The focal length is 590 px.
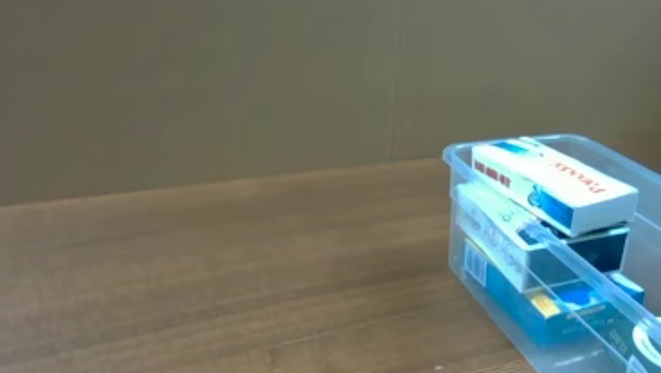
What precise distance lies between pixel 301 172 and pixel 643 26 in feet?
1.47

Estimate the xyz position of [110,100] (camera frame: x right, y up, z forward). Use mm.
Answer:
(-199, 78, 566)

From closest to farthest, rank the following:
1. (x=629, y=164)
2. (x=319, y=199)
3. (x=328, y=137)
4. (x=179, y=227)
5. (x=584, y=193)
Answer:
(x=584, y=193), (x=629, y=164), (x=179, y=227), (x=319, y=199), (x=328, y=137)

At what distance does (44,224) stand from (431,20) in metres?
0.42

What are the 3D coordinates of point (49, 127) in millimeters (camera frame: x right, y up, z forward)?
(-252, 52, 562)

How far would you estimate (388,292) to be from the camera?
43.8 centimetres

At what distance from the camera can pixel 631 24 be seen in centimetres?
67.8

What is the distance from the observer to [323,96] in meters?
0.62

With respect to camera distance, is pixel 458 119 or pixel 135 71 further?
pixel 458 119

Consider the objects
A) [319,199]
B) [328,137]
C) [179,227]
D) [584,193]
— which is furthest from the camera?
[328,137]

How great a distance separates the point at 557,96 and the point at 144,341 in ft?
1.77

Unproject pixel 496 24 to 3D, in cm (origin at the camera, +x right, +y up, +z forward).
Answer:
(18.1, 17.5, 63.4)

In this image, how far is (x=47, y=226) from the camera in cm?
54.3

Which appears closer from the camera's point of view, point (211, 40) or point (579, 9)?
point (211, 40)

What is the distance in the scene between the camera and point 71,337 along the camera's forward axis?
399 mm

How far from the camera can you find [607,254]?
371 millimetres

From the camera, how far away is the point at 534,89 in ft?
2.24

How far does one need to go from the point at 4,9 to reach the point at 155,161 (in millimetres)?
173

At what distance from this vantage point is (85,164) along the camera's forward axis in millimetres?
585

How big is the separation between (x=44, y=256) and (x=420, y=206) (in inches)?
13.08

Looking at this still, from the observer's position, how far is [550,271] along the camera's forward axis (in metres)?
0.36

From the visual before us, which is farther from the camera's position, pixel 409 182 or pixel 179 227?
pixel 409 182

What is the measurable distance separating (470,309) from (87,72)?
393 millimetres
